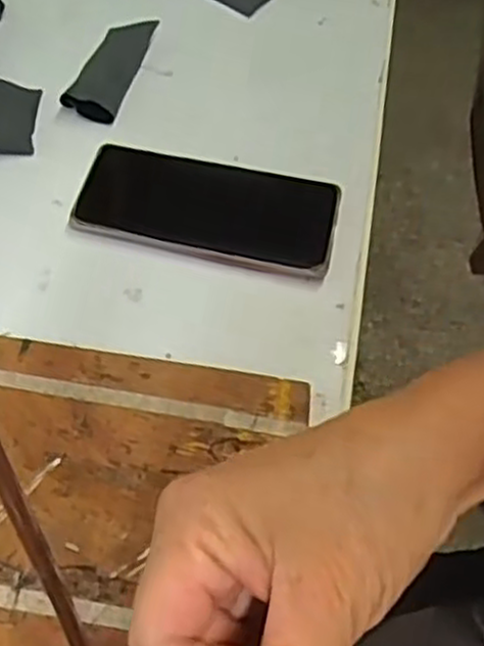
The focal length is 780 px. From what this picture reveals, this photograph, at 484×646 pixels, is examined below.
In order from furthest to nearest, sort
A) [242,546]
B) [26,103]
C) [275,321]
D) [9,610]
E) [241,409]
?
[26,103] → [275,321] → [241,409] → [9,610] → [242,546]

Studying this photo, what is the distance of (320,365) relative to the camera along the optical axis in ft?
1.475

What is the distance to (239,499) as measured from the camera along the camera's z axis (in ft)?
0.702

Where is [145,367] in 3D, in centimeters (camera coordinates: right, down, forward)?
(-5.3, 2.4, 41.9)

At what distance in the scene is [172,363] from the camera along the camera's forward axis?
1.391 feet

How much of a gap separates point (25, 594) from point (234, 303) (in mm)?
203

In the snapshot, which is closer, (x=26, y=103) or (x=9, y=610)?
(x=9, y=610)

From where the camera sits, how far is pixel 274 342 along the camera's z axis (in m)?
0.457

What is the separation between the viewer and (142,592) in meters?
0.211

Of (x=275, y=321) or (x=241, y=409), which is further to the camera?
(x=275, y=321)

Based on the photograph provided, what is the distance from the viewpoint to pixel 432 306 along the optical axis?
1447 millimetres

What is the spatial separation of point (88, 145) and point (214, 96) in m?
0.108

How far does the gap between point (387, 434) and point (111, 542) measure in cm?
18.7

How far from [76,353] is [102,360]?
1.6 centimetres

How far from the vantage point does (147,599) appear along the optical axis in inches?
8.28

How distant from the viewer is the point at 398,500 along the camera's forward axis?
0.218 metres

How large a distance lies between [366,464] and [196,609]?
6.0 centimetres

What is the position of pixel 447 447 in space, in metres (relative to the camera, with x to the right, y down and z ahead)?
(0.056, 0.034, 0.227)

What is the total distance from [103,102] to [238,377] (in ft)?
0.774

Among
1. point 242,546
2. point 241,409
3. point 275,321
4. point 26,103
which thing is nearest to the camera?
point 242,546

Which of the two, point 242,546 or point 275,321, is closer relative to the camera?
point 242,546

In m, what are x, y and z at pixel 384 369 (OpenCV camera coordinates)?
(0.237, 0.077, 1.362)

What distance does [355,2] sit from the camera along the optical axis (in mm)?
660
